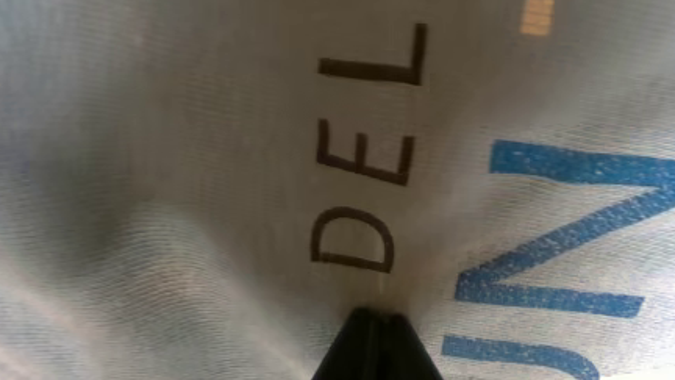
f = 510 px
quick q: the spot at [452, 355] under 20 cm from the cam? yes
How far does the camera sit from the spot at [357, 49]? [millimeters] roughly 67 mm
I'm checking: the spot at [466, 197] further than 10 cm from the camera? no
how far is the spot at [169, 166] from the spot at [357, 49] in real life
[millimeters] roughly 36 mm
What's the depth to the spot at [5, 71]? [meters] roughly 0.077 m
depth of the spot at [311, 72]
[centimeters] roughly 7.0 cm
